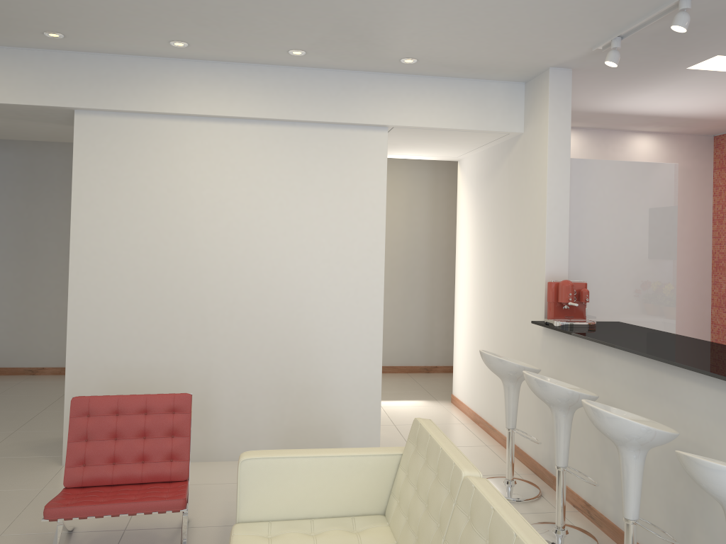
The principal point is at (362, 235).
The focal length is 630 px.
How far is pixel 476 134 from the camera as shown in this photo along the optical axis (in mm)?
5525

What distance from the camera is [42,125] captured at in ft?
18.3

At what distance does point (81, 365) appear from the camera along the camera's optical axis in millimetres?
4874

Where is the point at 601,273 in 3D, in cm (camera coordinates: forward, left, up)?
(514, -195, -32)

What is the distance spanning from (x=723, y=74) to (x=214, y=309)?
4471 millimetres

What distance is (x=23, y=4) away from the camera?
3882mm

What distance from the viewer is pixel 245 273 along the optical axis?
16.7 ft

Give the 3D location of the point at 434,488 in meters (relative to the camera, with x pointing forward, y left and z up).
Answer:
(2.54, -0.29, -1.03)

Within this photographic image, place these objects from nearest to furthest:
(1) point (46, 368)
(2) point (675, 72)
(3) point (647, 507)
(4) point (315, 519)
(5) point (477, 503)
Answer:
(5) point (477, 503) → (4) point (315, 519) → (3) point (647, 507) → (2) point (675, 72) → (1) point (46, 368)

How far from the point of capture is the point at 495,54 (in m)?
4.64

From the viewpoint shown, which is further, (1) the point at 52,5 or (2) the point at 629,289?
(2) the point at 629,289

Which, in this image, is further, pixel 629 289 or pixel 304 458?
pixel 629 289

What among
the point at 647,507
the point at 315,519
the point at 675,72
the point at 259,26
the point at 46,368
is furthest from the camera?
the point at 46,368

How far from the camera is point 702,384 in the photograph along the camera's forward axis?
310cm

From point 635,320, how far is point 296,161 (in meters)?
3.09

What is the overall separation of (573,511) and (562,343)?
113 centimetres

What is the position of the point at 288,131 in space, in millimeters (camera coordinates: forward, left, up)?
(5149, 608, 850)

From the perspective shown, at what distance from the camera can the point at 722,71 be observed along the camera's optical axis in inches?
194

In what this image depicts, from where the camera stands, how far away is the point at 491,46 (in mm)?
4445

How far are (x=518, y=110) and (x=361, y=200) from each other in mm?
1553

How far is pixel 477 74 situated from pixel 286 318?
2.54m

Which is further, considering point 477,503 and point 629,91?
point 629,91

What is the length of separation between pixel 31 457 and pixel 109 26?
3.40 metres
